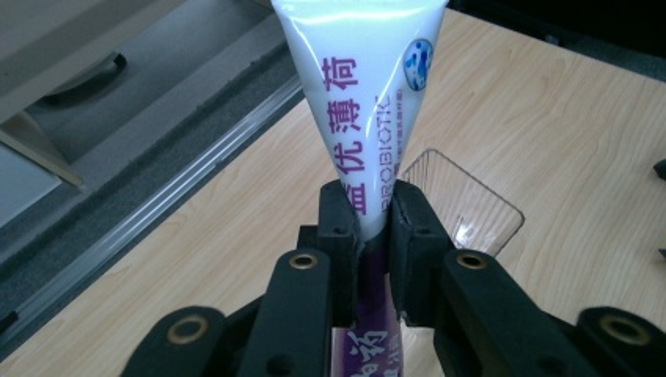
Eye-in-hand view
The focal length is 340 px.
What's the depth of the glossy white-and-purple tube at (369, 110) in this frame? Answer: 3.1 in
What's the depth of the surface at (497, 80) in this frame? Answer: 17.6 in
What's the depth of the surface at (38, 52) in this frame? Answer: 39.5 in
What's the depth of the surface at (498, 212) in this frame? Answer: 10.4 in
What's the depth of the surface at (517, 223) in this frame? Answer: 9.8 in
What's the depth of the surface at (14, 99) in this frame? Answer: 40.7 in
